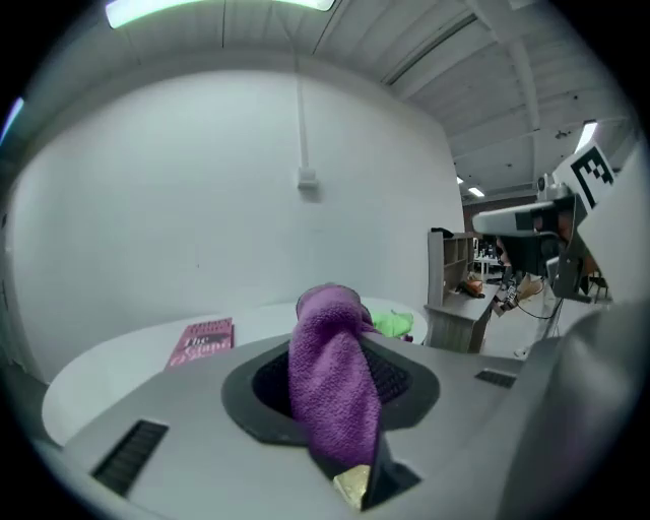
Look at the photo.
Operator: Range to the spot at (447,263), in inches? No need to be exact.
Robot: 45
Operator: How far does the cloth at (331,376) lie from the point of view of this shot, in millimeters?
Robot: 71
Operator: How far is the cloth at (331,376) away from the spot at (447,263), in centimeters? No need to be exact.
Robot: 152
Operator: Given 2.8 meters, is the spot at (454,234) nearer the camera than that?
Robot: Yep
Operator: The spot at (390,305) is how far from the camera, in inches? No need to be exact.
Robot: 22
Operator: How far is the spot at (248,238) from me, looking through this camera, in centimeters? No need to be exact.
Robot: 61
